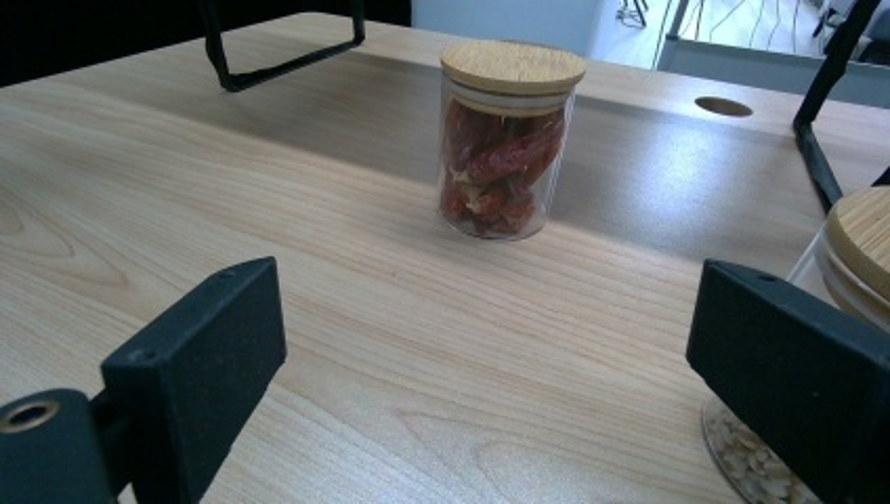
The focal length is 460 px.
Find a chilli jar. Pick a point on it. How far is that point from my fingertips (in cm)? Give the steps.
Where the fingertips would meet: pixel (480, 287), depth ≈ 11.2 cm
Chilli jar: pixel (511, 143), depth ≈ 21.5 cm
Forward = object depth - fingertip depth = 21.5 - 11.2 = 10.3 cm
Right of the fingertips ≈ 2.3 cm
Down from the fingertips ≈ -6.0 cm
Total distance = √(forward² + right² + down²) = √(10.3² + 2.3² + (-6.0)²) = 12.1 cm
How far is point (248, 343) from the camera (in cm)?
7.8
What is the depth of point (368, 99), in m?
0.391
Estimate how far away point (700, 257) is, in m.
0.244
